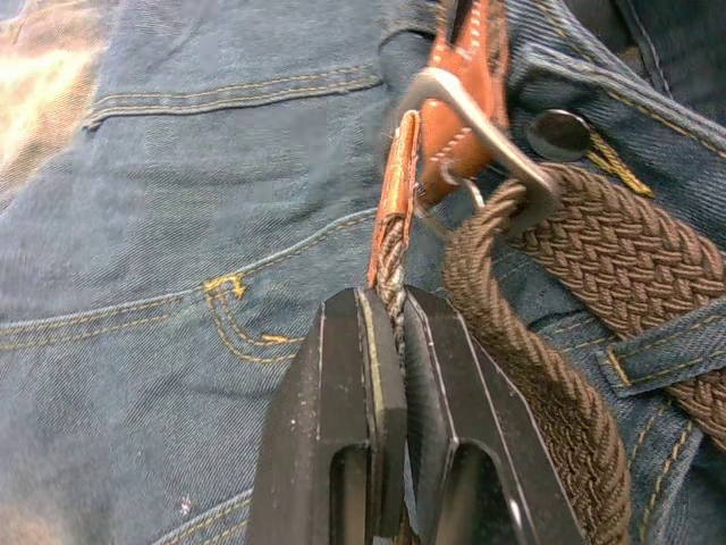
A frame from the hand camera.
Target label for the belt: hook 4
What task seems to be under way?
The gripper seems to be fastening or unfastening the belt on the jeans.
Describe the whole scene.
Blue denim jeans with yellow stitching fill most of the view, with a brown woven belt running through a belt loop on the right. The belt has orange-brown leather ends and a silver metal buckle near a round metal button. Black gripper jaws reach in from the bottom and close around a piece of the belt near its leather tip.
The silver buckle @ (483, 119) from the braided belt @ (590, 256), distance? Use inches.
About 1.5 in
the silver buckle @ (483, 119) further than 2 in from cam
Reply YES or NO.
YES
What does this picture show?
A dark gripper is holding part of a brown braided belt that is threaded through the loops of a pair of blue jeans.
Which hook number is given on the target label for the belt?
The label gives hook 4.
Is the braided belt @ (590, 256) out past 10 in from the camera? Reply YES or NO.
NO
